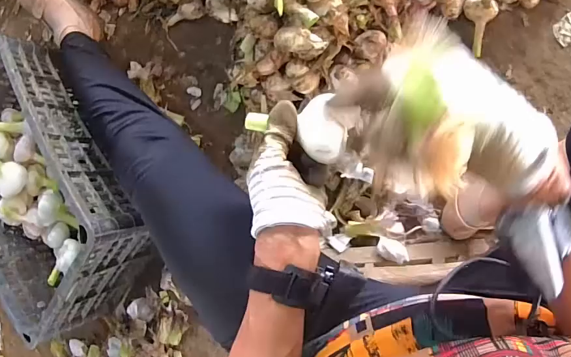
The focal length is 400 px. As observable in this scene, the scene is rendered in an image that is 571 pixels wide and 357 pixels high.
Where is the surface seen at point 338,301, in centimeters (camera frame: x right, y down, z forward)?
(4.7, 11.6, 36.3)

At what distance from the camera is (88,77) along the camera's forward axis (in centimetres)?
57.0

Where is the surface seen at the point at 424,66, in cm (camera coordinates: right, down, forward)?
(7.7, -6.4, 21.3)

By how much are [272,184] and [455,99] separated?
199 millimetres

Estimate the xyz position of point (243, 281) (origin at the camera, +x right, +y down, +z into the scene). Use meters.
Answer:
(-0.041, 0.094, 0.362)

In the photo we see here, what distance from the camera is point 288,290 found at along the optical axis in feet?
1.094

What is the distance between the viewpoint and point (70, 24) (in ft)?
1.986

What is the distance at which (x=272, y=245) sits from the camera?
34.5 cm

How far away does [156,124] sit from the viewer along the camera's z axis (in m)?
0.505

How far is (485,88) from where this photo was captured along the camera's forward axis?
0.672 ft

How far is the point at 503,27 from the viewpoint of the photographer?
23.19 inches

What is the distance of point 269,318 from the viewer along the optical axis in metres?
0.330

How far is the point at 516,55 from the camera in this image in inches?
23.06
